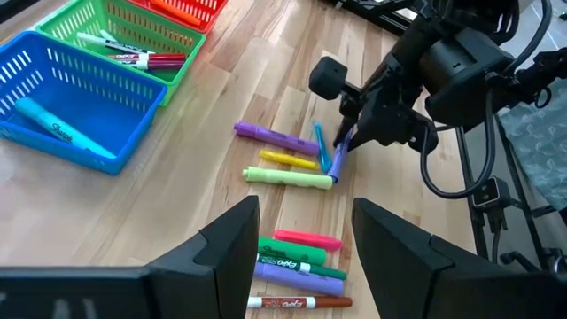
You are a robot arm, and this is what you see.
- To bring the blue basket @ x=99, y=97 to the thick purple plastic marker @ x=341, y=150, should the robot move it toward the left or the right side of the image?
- Right
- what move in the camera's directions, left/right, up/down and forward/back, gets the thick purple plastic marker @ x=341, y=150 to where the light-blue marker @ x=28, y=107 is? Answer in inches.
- Left: 13.9 inches, up: 1.6 inches, back: 5.2 inches
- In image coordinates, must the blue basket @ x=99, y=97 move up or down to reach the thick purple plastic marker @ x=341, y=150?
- Down
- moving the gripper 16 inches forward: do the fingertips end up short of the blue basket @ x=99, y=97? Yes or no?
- No
